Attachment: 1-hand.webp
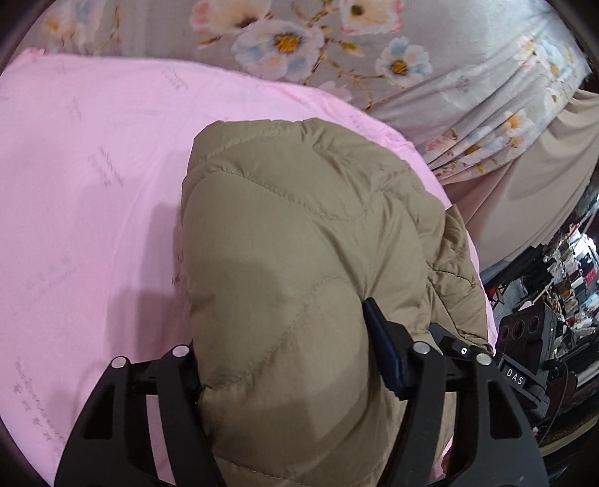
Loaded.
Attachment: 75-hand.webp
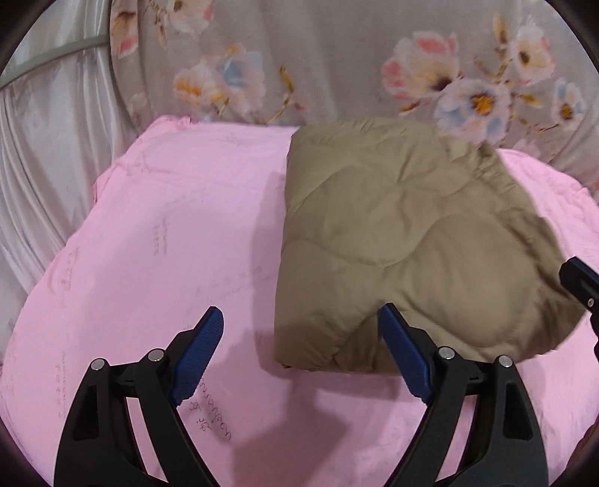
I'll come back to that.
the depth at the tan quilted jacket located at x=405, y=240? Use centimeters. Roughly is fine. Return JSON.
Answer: {"value_cm": 14}
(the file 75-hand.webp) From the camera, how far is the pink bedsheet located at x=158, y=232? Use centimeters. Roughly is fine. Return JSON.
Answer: {"value_cm": 30}
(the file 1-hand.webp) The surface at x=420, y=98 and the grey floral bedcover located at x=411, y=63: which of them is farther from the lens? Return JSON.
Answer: {"value": "surface at x=420, y=98"}
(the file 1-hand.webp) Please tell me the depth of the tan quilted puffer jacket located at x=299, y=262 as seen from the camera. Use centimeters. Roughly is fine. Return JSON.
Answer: {"value_cm": 9}
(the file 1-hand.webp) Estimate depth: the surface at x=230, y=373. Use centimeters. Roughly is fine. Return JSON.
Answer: {"value_cm": 7}
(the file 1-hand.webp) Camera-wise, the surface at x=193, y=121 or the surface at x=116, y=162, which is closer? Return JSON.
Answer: {"value": "surface at x=116, y=162"}
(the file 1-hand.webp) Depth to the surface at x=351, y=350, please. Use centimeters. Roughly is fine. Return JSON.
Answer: {"value_cm": 8}
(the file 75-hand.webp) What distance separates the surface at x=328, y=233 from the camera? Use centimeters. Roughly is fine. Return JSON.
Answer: {"value_cm": 16}
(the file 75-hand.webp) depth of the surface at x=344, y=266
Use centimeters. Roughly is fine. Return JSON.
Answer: {"value_cm": 14}
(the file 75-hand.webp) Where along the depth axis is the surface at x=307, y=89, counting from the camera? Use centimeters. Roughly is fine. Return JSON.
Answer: {"value_cm": 44}
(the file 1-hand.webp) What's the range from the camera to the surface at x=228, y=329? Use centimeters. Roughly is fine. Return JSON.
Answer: {"value_cm": 7}
